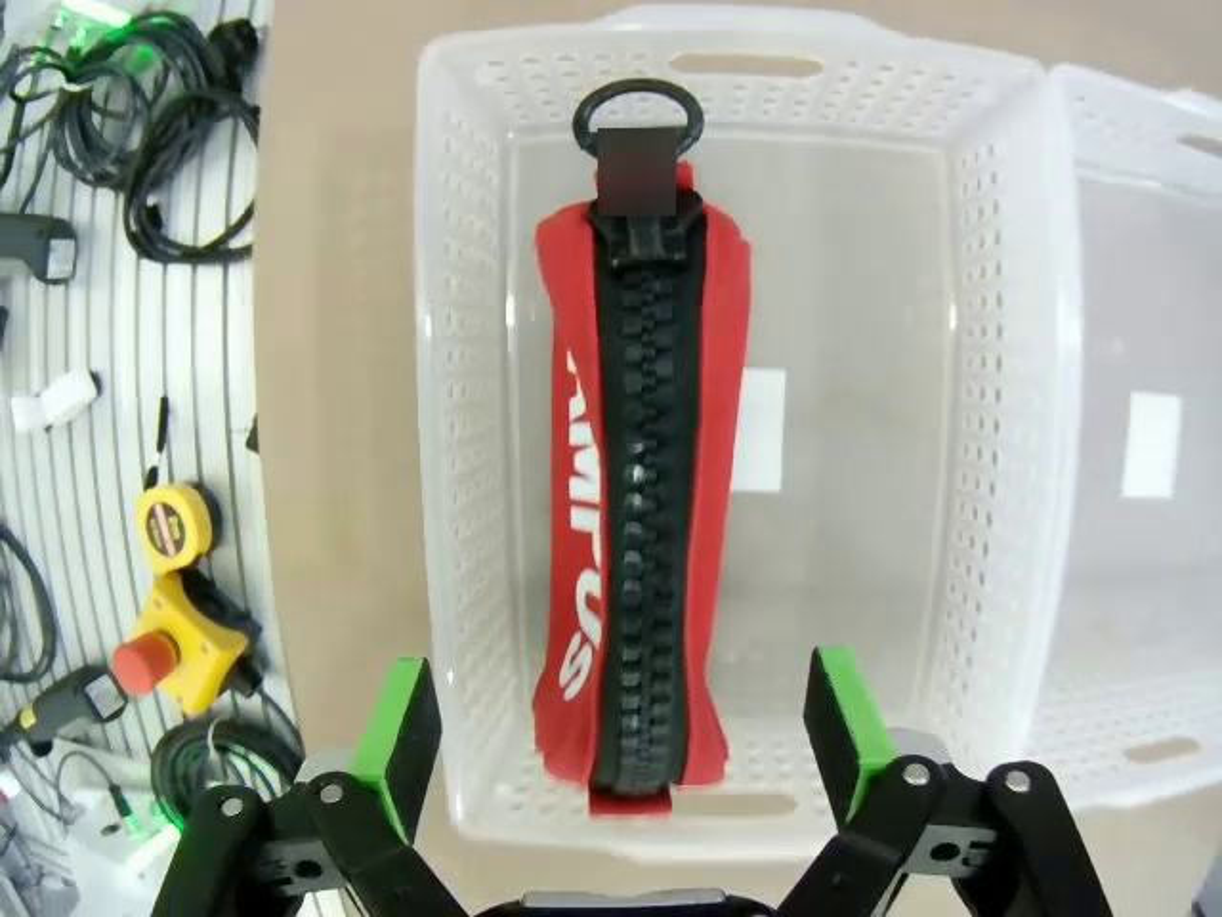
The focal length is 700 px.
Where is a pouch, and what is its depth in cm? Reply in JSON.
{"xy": [640, 518], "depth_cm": 18.4}
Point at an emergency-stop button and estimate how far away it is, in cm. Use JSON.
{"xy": [174, 633], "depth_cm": 41.0}
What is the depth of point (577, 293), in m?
0.189
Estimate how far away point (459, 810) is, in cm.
23.5
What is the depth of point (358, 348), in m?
0.288
